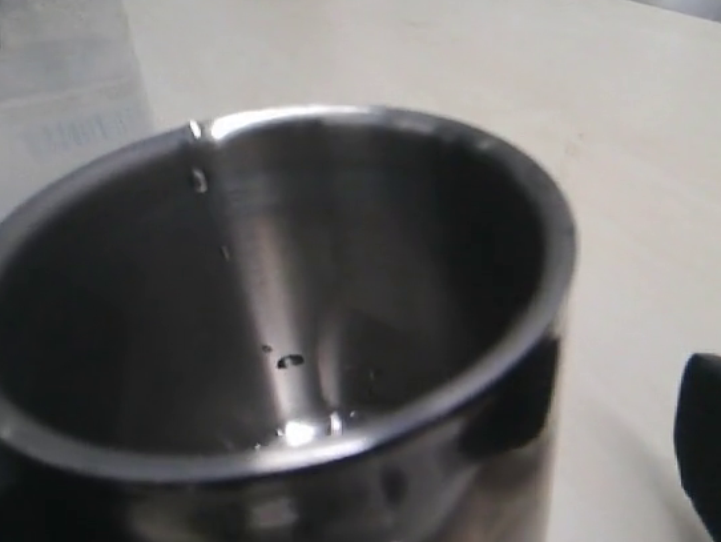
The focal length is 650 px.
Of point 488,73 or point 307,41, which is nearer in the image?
point 488,73

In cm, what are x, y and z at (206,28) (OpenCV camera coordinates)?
(-10.4, -16.5, 45.0)

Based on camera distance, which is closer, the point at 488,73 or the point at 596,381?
the point at 596,381

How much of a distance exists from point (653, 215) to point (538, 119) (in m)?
0.089

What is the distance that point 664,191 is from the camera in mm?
242

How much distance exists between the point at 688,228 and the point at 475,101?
0.132 metres

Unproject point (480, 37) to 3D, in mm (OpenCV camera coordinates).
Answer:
(73, -141, 393)

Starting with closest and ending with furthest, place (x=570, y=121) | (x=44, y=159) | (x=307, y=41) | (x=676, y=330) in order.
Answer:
(x=676, y=330)
(x=44, y=159)
(x=570, y=121)
(x=307, y=41)

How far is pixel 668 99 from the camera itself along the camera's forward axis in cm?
30.3

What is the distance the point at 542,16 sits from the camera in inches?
16.36

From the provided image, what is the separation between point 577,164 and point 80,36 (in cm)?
18.6

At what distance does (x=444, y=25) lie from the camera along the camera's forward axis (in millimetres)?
417

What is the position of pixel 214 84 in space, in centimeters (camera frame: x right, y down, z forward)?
(-8.0, -10.3, 36.5)

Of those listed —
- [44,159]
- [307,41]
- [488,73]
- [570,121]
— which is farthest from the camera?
[307,41]

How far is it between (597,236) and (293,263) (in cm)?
13.2

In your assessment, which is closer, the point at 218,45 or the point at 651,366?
the point at 651,366

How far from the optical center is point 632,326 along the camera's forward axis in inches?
7.37

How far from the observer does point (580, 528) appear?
0.462 ft

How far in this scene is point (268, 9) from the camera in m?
0.475

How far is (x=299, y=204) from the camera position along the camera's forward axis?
0.126m

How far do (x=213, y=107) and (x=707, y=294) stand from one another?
248 millimetres

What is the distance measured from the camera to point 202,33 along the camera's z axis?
0.440m

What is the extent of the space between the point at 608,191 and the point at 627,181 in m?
0.010
